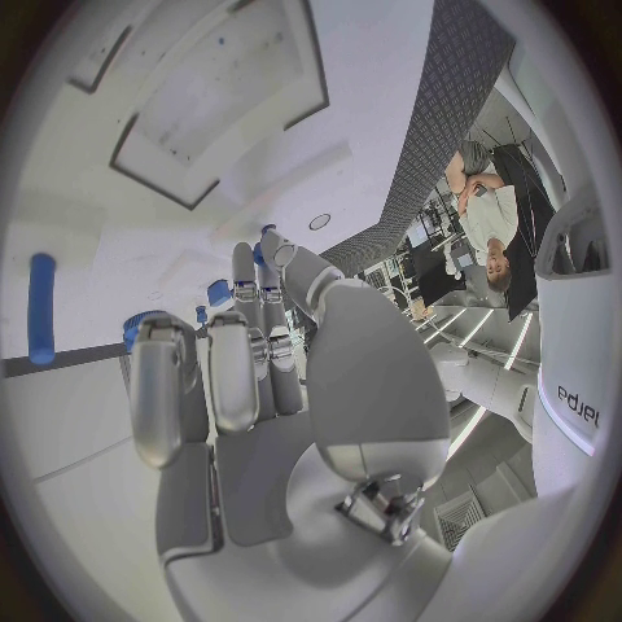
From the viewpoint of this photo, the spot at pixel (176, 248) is 101 millimetres away.
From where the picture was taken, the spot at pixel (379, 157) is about 103 millimetres away.
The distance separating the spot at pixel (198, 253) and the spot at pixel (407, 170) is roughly 201 millimetres.
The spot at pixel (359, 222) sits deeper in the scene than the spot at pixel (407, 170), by 63 millimetres.
